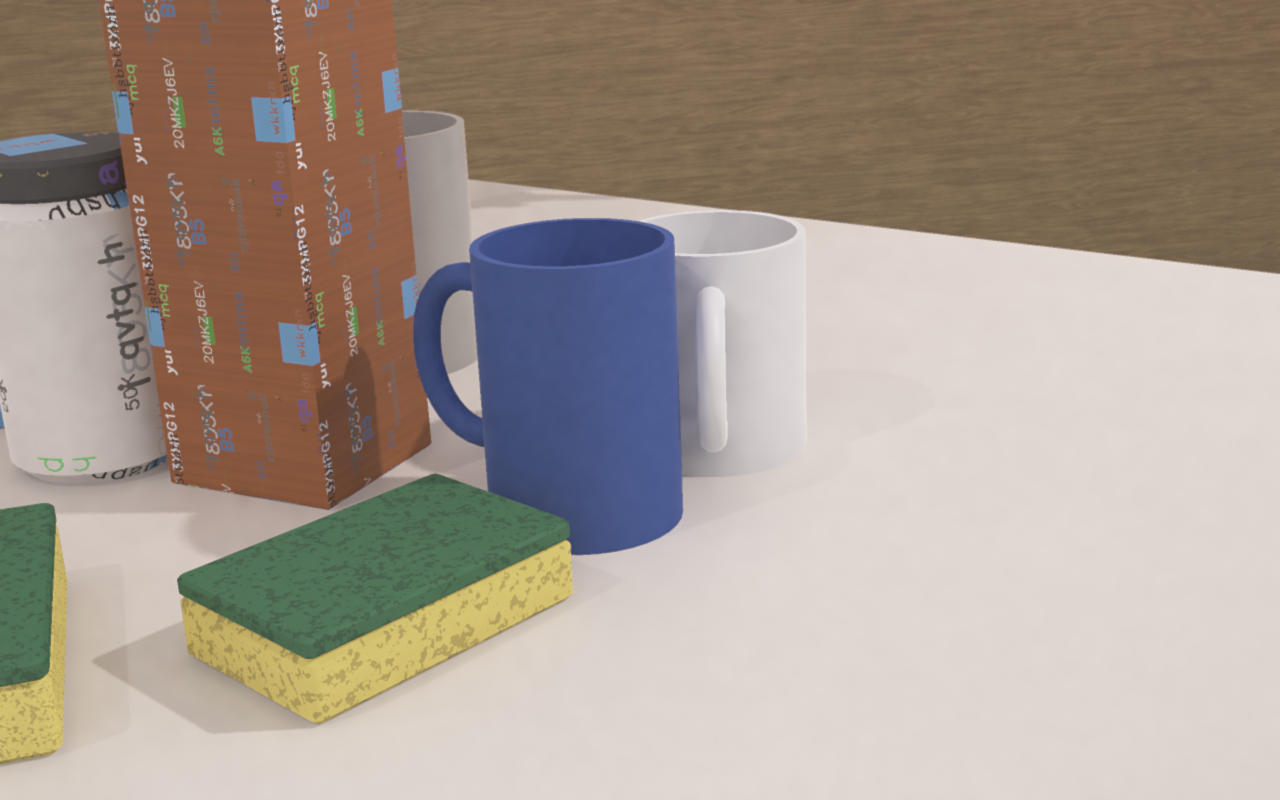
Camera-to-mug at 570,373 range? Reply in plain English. It's about 50.5 cm away.
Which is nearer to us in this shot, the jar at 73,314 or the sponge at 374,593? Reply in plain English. The sponge is closer.
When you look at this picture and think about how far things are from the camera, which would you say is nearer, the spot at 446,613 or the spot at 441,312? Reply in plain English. Going with the spot at 446,613.
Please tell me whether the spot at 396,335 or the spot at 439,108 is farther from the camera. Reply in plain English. The spot at 439,108 is the farther one.
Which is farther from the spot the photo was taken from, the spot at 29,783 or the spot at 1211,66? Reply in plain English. The farther one is the spot at 1211,66.
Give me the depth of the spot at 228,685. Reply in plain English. Around 45.4 cm.
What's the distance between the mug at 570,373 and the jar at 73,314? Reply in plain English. Just about 19.7 cm.
